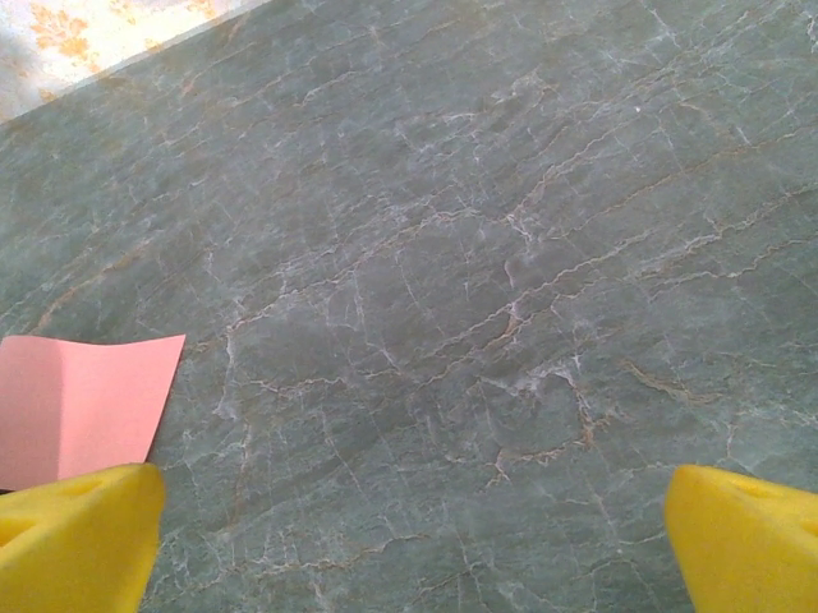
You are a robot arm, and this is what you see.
1. Align with the paper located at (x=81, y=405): left or right?
left
2. Estimate the distance from the camera to the paper. Round it.
26cm
